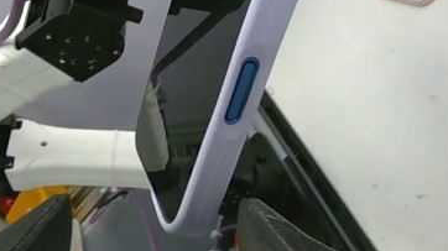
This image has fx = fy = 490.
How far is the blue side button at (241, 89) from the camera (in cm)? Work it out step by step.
Actual span ≈ 1.9 cm
Edge pixels: (230, 124), (252, 58)
Span in the image = √((252 − 230)² + (124 − 58)²) = 70 px
Distance from the camera = focal length × actual span ÷ span in the image = 490 × 1.9 ÷ 70 = 13.3 cm
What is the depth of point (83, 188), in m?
1.027
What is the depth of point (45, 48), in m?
0.347
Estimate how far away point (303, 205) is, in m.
0.570
